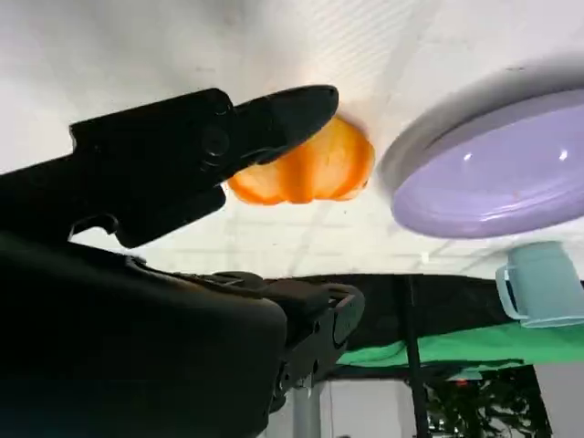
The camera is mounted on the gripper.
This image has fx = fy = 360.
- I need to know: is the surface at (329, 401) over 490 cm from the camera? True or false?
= False
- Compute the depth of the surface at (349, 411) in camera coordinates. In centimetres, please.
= 202
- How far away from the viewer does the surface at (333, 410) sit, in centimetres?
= 201
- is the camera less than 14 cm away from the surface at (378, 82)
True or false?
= False
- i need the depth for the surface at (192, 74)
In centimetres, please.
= 20
